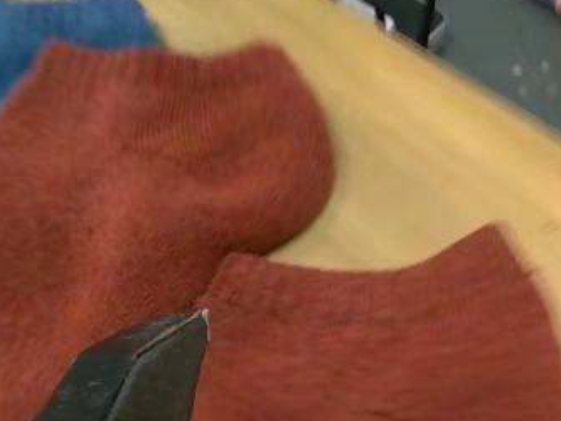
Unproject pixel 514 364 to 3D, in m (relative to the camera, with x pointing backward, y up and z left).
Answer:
(-0.152, -0.037, -0.057)

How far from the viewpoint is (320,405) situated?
0.510ft

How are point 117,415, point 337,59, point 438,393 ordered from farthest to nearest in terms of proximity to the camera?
point 337,59, point 438,393, point 117,415

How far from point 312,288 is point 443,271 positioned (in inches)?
1.38

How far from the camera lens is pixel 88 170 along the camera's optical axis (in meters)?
0.198

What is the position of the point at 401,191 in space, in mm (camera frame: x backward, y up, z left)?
(-187, 6, -35)

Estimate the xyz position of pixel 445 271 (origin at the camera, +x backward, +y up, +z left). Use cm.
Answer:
(-17.0, -1.6, -4.4)

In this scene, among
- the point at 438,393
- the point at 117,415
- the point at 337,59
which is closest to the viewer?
the point at 117,415

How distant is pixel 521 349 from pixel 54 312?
119mm

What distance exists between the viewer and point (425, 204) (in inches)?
7.23

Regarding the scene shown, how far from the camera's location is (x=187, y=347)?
0.098m

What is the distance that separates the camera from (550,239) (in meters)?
0.171

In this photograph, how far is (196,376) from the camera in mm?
102

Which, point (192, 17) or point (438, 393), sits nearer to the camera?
point (438, 393)

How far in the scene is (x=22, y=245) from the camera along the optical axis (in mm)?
185

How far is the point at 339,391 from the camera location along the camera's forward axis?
15.7 centimetres

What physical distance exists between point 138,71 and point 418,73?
0.088 m

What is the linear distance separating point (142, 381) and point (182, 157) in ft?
0.423

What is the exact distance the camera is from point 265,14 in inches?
9.11

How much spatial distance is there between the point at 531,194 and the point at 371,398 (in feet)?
0.244

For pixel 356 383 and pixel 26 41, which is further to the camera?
pixel 26 41

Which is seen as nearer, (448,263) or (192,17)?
(448,263)

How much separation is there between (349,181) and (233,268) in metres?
0.042
